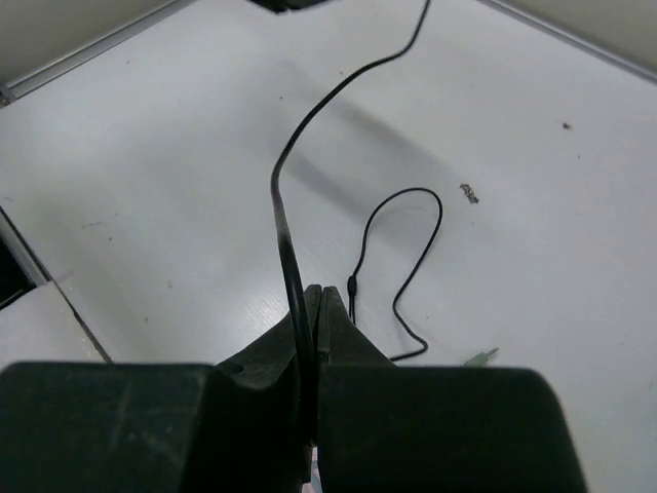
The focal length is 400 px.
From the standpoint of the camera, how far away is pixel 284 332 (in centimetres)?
9.9

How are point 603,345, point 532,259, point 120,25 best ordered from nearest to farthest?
point 603,345
point 532,259
point 120,25

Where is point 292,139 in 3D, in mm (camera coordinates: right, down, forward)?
(-55, -127, 491)

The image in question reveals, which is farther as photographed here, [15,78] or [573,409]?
[15,78]

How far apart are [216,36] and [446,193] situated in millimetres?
425

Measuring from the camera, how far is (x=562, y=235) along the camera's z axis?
1.388 feet

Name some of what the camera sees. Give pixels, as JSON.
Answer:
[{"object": "thin strand", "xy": [281, 205]}]

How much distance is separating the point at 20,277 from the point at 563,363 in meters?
0.542

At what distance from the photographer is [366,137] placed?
19.58 inches

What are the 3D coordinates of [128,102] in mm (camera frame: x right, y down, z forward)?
(-283, -191, 541)

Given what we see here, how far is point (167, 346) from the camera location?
38.1cm

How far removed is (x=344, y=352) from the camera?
85 mm

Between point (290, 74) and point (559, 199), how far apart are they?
381 mm

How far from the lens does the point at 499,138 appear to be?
490 mm

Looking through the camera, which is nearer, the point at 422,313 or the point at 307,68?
the point at 422,313

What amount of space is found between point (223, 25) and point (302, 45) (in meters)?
0.136

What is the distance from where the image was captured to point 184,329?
0.389 meters

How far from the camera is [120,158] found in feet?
1.623
